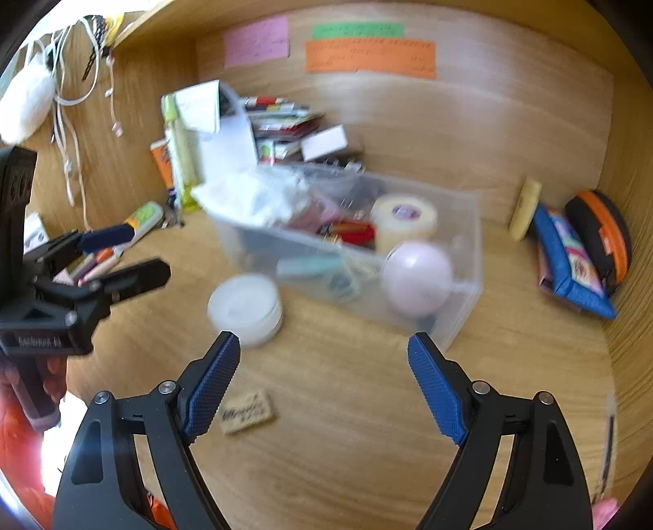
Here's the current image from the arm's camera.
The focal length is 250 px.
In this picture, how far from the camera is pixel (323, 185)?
13.4 in
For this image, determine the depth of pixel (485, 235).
12.7 in
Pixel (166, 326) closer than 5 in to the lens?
no
